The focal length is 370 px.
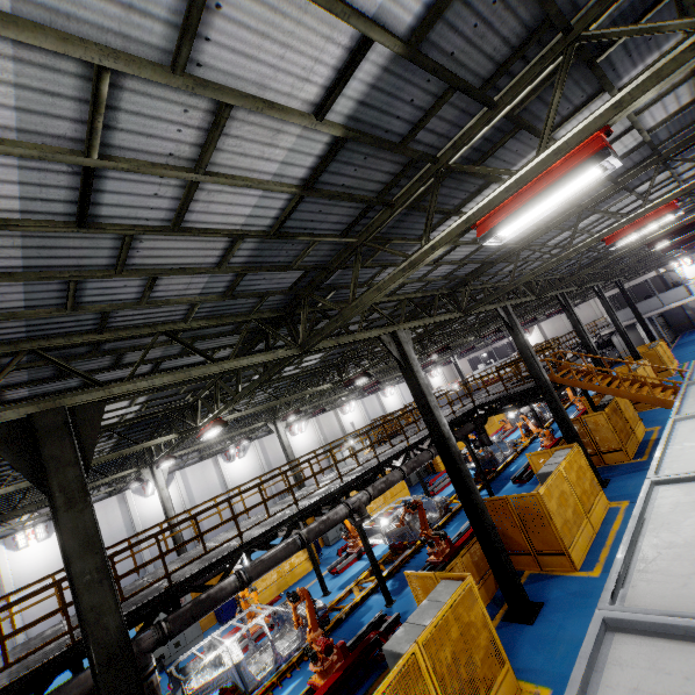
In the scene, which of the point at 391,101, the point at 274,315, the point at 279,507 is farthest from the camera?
the point at 279,507

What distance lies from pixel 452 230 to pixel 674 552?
430 cm

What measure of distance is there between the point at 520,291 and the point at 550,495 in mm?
10442

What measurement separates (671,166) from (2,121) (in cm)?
1483

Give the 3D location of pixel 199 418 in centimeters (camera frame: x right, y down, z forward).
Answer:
(-551, 266, 1377)

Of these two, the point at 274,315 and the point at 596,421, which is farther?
the point at 596,421

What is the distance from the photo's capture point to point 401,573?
47.5 feet

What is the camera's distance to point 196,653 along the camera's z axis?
10.6 meters

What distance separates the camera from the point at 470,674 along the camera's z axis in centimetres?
703

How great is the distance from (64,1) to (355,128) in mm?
2708

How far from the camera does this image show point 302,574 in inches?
733

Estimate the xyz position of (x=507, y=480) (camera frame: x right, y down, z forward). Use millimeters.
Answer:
(8454, 7051, 19788)

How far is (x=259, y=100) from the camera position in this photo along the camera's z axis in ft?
11.0

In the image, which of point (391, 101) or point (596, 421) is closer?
point (391, 101)

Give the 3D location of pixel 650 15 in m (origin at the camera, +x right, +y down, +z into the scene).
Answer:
(3.53, -3.87, 4.37)

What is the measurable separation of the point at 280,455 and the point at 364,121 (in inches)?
1551

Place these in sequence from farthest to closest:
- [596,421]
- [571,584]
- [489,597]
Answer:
[596,421]
[489,597]
[571,584]

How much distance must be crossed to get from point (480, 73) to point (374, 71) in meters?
1.45

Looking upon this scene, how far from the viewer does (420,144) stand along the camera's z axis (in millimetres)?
4998

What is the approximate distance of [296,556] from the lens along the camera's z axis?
18819 mm

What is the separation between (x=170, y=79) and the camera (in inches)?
111

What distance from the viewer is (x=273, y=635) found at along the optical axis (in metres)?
12.7

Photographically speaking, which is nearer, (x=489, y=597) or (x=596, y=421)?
(x=489, y=597)
